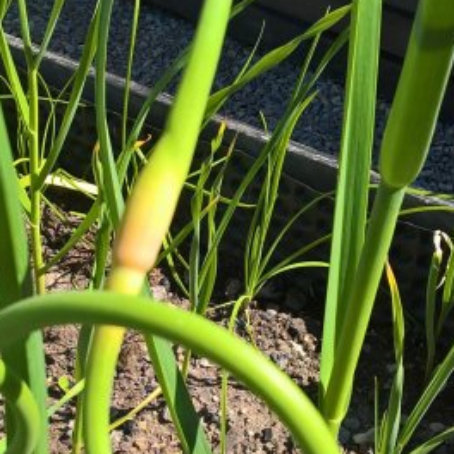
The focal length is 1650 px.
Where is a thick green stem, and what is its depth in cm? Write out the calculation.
Pixel: (361, 303)
Endpoints: (332, 432), (391, 188)
Size in the image = √((391 − 332)² + (432 − 188)²) = 251 px
Actual size ≈ 10.6 cm
Depth = focal length × actual size / size in the image = 1650 × 10.6 / 251 = 69.7 cm
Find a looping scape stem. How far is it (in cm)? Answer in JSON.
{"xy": [102, 451], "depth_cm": 49.5}
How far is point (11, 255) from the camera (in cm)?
55.5
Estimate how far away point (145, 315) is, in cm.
45.3
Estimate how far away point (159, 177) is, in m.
0.502
